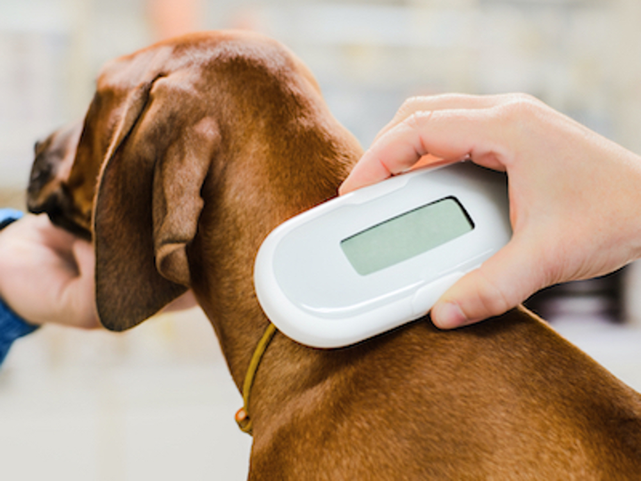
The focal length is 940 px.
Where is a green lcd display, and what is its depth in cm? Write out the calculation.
Pixel: (407, 235)
Endpoints: (348, 258), (466, 212)
Apparent size = sqrt((466 - 348)**2 + (258 - 212)**2) = 127 px
Physical size ~ 6.3 cm
Distance = focal length * physical size / apparent size = 940 * 6.3 / 127 = 46.6 cm
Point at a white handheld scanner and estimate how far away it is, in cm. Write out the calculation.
Pixel: (381, 254)
Endpoints: (263, 308), (506, 192)
Apparent size = sqrt((506 - 263)**2 + (308 - 192)**2) = 269 px
Physical size ~ 13.2 cm
Distance = focal length * physical size / apparent size = 940 * 13.2 / 269 = 46.1 cm
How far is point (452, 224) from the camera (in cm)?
46.8
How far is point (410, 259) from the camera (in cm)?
45.9
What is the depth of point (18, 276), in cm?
64.1
